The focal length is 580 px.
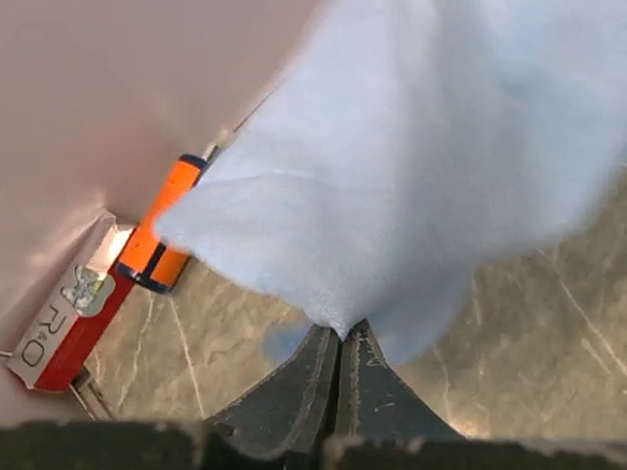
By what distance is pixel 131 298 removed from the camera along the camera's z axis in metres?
0.618

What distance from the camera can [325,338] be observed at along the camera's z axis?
122 mm

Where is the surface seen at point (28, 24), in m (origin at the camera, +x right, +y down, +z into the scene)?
(-0.208, -0.155, 0.449)

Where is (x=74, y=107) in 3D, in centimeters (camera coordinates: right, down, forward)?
(-20.3, -10.8, 51.7)

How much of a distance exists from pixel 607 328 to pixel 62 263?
523 millimetres

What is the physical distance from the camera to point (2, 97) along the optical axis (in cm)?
47.1

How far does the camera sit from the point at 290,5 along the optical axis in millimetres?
597

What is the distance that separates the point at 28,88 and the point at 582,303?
0.480 meters

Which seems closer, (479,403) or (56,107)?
(479,403)

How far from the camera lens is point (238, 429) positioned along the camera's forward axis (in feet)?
0.249

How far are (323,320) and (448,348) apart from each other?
37.4 cm

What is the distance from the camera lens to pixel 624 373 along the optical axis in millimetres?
429

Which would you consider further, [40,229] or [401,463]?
[40,229]

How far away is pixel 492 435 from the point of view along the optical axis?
17.66 inches

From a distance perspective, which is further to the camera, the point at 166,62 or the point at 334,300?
the point at 166,62

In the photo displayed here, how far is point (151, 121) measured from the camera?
1.899 ft

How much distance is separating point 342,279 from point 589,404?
1.225ft

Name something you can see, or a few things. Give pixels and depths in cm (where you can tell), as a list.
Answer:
- orange tube [143, 248]: 57.4 cm
- cloth [489, 125]
